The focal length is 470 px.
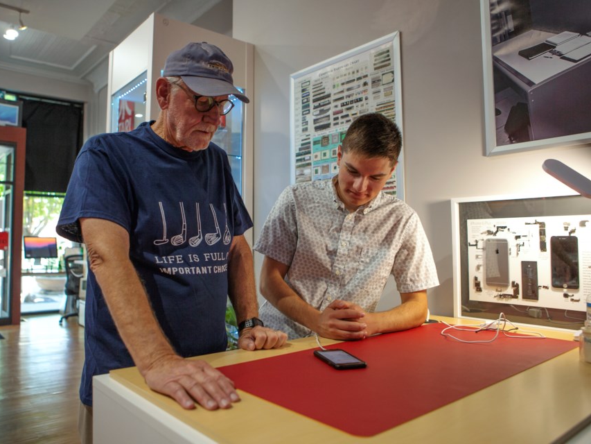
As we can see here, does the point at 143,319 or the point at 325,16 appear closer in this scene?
the point at 143,319

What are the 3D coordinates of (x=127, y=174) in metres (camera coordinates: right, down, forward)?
(-0.43, -0.12, 1.19)

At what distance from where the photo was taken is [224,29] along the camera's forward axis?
4.34 metres

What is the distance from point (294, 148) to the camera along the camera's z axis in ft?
8.92

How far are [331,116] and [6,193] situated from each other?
19.4 ft

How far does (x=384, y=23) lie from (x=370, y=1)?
0.17 m

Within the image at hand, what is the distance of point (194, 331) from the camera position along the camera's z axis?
124cm

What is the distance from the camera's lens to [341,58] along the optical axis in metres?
2.48

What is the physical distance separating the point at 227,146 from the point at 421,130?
4.57 ft

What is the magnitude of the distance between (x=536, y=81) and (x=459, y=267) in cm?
75

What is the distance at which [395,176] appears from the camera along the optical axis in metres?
2.19

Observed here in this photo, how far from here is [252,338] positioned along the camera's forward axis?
4.10 feet

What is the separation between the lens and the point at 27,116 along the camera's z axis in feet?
25.2

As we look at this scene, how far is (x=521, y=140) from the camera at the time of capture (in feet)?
5.81

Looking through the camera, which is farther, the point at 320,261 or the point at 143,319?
the point at 320,261

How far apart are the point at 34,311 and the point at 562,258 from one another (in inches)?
310

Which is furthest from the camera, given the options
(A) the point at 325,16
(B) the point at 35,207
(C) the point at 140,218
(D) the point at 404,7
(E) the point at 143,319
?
(B) the point at 35,207

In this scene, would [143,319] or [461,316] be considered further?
[461,316]

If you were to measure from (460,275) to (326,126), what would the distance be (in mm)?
1066

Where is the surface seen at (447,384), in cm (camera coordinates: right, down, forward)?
(31, 33, 96)

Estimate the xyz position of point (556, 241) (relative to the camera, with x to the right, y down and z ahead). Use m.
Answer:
(0.92, 0.07, 1.69)

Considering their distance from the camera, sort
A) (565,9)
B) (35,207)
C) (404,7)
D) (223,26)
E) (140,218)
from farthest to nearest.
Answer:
(35,207) > (223,26) > (404,7) > (565,9) > (140,218)

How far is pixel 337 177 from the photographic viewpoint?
1.82 meters
